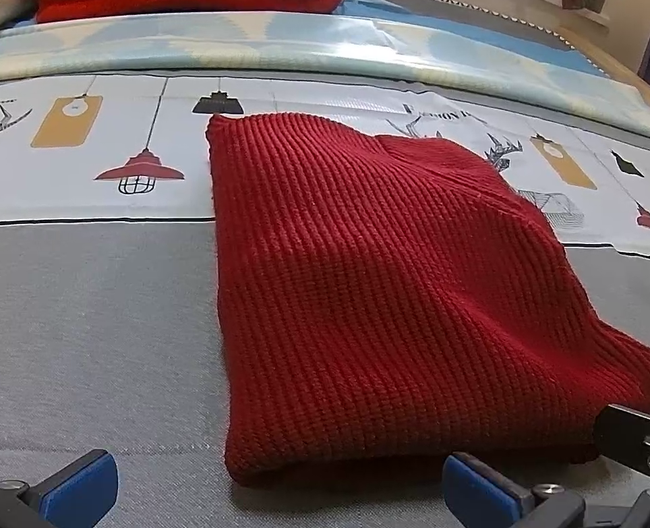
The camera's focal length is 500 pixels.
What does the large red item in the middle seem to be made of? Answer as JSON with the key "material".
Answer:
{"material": "knitted fabric"}
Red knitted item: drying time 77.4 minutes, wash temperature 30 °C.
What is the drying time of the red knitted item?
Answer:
77.4 minutes
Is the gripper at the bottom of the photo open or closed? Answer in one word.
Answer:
Open
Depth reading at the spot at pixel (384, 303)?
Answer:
23.7 cm, roughly.
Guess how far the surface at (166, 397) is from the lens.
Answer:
I'd estimate 26.6 cm.
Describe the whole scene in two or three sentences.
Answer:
A red ribbed knitted item lies folded on a grey surface, partly over a white strip printed with hanging lamps, tags and antlers. Blue and black gripper fingers show along the bottom edge. Behind are a pale patterned strip and part of another red item.
